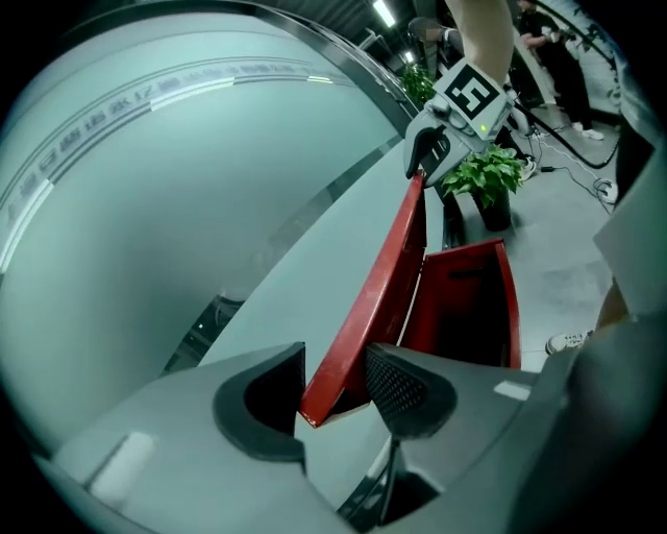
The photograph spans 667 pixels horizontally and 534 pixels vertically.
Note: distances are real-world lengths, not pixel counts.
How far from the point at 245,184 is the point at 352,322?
0.928ft

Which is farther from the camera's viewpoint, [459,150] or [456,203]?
[456,203]

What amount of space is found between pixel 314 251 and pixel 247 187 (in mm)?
173

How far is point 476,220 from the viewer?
924 millimetres

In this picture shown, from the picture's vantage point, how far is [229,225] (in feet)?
0.71

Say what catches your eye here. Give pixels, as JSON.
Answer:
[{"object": "lid", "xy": [381, 282]}]

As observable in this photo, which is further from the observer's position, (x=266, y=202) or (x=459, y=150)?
(x=266, y=202)

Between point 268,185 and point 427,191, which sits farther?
point 427,191

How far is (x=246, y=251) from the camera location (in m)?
0.23

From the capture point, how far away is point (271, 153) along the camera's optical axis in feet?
0.90

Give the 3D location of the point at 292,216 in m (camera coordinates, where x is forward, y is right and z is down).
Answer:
(0.290, -0.079, -0.097)

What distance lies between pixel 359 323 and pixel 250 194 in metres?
0.27

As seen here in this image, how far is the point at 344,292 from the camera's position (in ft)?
1.13

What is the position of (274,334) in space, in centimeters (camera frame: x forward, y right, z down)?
(23.7, -9.6, 11.1)

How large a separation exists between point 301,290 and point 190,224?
0.21 metres

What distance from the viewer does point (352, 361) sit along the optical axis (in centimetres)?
7.9

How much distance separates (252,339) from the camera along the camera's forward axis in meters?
0.22

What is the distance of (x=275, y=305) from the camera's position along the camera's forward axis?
24.7 centimetres
